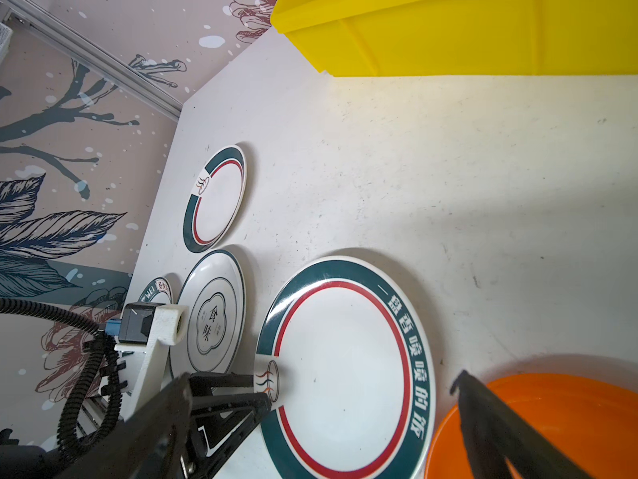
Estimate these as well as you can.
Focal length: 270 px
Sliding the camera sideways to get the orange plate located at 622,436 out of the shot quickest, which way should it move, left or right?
left

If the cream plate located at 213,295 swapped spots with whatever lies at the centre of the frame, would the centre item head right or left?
left

